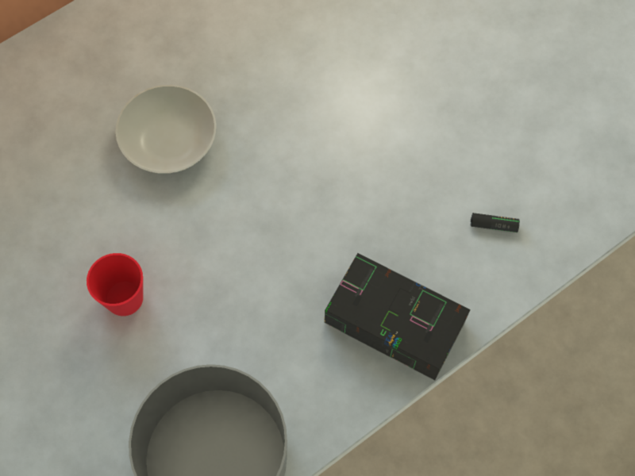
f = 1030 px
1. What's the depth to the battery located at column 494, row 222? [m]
1.5
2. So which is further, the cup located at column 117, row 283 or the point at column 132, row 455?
cup located at column 117, row 283
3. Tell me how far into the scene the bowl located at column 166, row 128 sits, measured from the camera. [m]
1.6
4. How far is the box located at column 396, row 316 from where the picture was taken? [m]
1.4
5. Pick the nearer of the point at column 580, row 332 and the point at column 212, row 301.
point at column 212, row 301
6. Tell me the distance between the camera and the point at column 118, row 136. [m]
1.5
